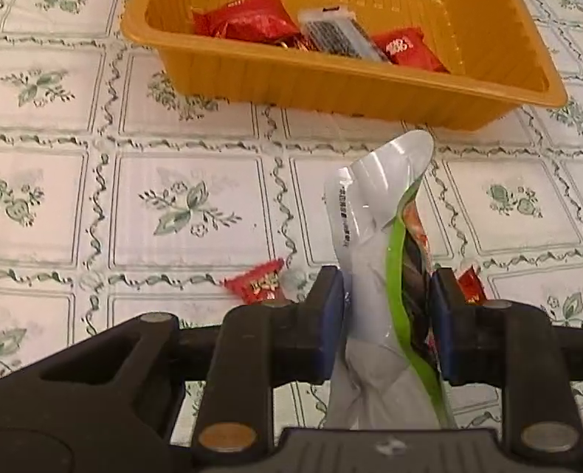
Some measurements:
Based on this photo, what's the distance between pixel (540, 186) and pixel (116, 98) (cm)? Digits only. -> 27.9
Based on this photo, what's the distance between pixel (184, 129) and pixel (569, 51) (cm)? Digits only. -> 36.1
Based on this photo, what's the distance between pixel (466, 344) and pixel (576, 2) (cm)? Digits only. -> 56.3
Can you tell how far pixel (116, 98) is from the camera (cm)? Digits only. -> 31.6
